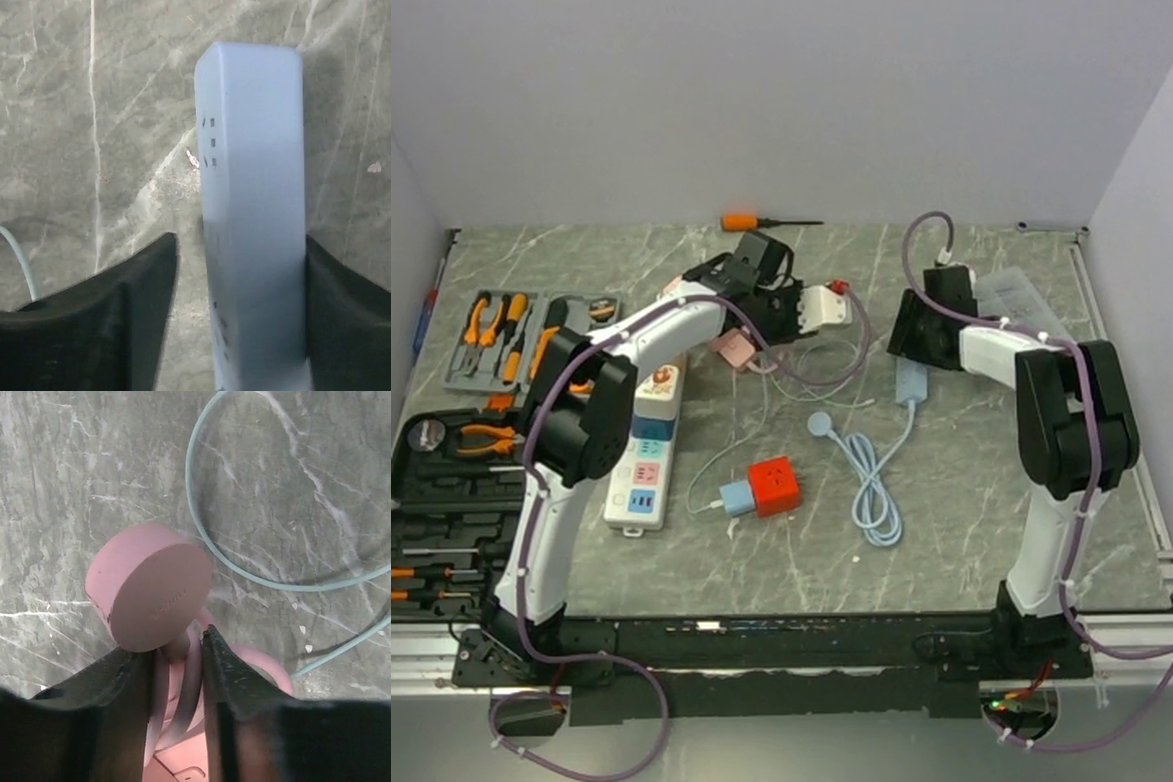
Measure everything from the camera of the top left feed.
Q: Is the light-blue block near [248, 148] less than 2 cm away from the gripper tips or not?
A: No
